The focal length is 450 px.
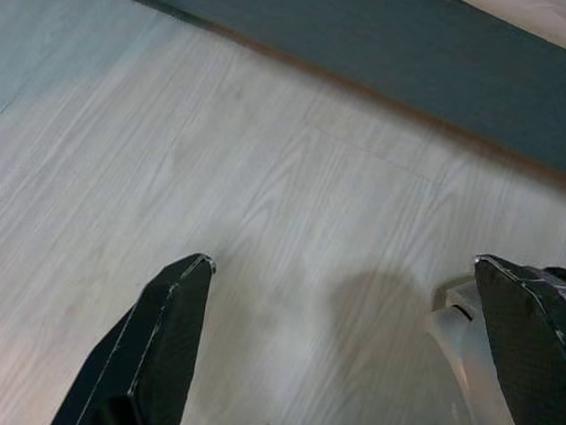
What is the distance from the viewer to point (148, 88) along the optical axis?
651 millimetres

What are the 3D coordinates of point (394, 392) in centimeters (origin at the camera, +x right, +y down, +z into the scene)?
(11.6, 18.6, 46.3)

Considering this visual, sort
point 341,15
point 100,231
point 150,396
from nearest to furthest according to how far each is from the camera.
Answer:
point 150,396, point 341,15, point 100,231

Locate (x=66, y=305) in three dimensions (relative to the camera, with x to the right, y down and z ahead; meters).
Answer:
(-0.249, 0.107, 0.536)

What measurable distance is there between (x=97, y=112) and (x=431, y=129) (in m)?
0.463

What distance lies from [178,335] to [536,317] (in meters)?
0.067

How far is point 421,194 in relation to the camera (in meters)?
0.550

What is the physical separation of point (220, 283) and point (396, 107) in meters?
0.323

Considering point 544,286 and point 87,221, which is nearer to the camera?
point 544,286

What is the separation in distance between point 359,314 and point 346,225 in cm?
10.8

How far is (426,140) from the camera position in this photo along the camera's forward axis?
57.6cm

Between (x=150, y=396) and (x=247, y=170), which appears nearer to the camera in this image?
(x=150, y=396)

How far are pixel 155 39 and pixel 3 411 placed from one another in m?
0.523

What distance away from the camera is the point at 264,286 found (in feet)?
1.740

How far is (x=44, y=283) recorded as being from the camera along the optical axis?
21.71 inches

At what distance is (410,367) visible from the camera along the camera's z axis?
47.0 centimetres

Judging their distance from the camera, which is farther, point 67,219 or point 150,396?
point 67,219

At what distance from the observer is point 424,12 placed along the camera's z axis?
383mm

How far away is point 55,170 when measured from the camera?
0.615 meters

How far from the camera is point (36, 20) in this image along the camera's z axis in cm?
74.3

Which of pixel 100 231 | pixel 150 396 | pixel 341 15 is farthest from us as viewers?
pixel 100 231

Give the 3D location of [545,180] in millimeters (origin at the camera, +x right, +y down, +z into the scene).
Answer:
(324, -40, 533)

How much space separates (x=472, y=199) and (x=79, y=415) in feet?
1.780
